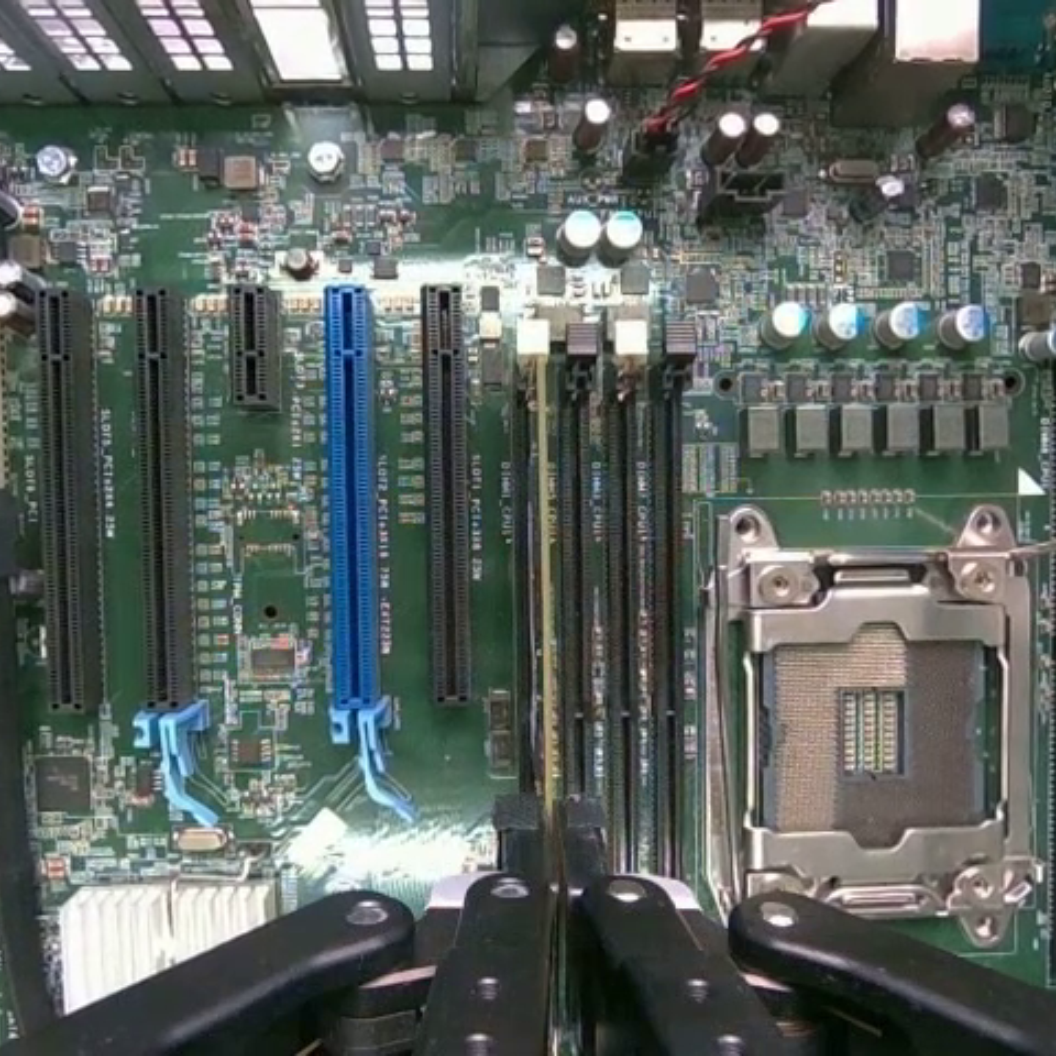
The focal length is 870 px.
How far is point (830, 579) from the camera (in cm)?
19.6
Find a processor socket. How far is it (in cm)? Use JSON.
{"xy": [867, 720], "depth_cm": 19.7}
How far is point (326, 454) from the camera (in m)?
0.188
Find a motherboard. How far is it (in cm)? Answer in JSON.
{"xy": [535, 441], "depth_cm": 19.0}
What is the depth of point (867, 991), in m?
0.086
